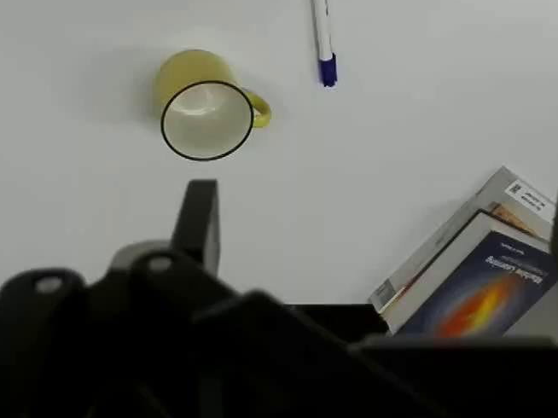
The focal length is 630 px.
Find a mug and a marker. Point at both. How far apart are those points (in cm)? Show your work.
Mug: at (211, 110), depth: about 72.1 cm
Marker: at (321, 8), depth: about 69.7 cm
Difference in the image plane: about 16.9 cm
Depth difference = 72.1 - 69.7 = 2.4 cm
Distance = sqrt(difference in the image plane^2 + depth difference^2) = sqrt(16.9^2 + 2.4^2) = 17.1 cm
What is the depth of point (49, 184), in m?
0.735
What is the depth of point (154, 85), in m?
0.688
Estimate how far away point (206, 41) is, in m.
0.686
